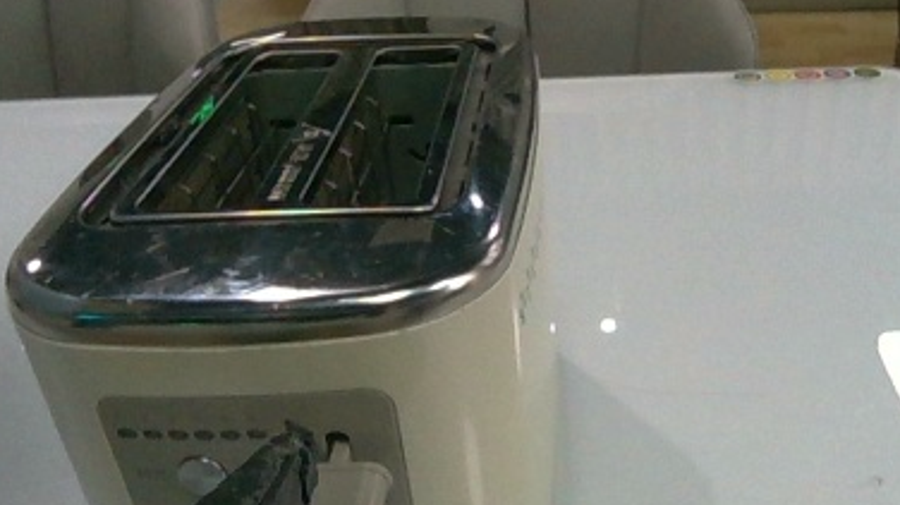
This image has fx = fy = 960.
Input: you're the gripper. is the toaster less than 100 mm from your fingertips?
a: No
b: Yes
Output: a
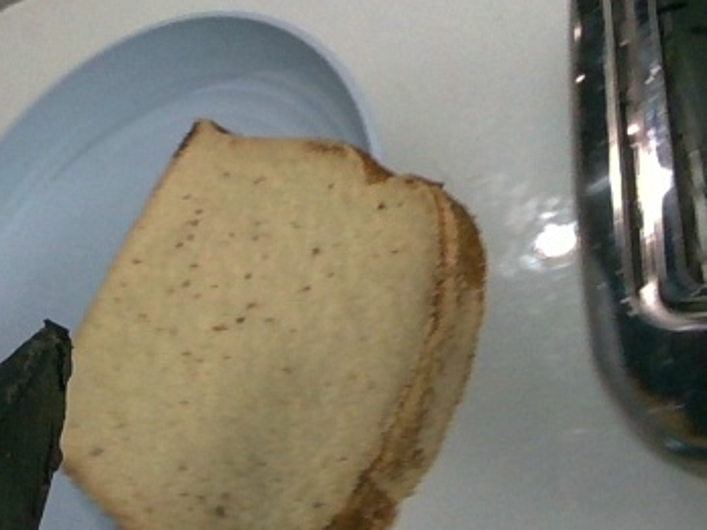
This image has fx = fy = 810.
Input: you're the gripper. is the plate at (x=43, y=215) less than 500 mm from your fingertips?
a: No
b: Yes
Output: b
